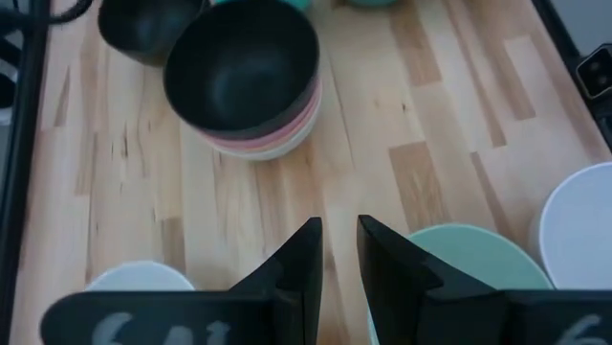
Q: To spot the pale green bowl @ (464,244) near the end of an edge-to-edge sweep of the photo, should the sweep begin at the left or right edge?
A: left
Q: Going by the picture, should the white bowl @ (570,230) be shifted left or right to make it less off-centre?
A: left
